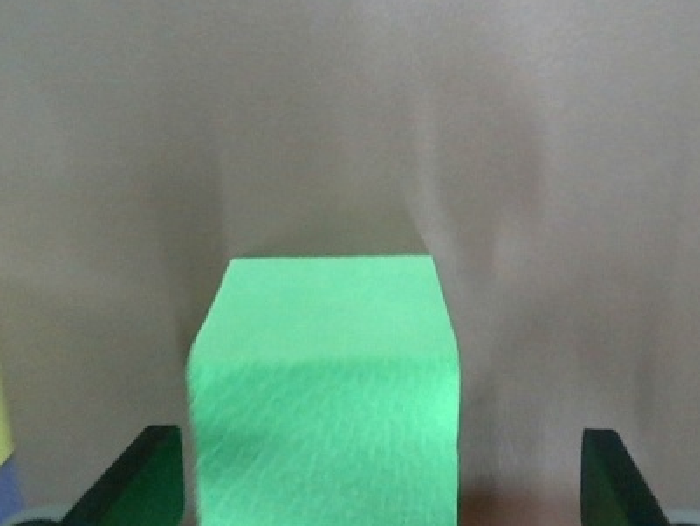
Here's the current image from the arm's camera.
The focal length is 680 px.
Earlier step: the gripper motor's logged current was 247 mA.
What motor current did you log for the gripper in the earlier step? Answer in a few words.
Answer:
247 mA
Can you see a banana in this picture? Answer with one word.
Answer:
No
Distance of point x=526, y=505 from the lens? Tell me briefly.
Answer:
Point x=526, y=505 lies at roughly 9.2 inches from the camera.
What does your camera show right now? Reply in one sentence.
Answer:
A bright green block sits on a smooth greyish surface near the dark tips of the gripper, with a bit of something yellow and blue at the left edge.
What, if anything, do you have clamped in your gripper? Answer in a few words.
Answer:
Nothing, the jaws look open
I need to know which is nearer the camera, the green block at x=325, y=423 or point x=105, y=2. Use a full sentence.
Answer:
Of the green block at x=325, y=423 and point x=105, y=2, nearest the camera position is the green block at x=325, y=423.
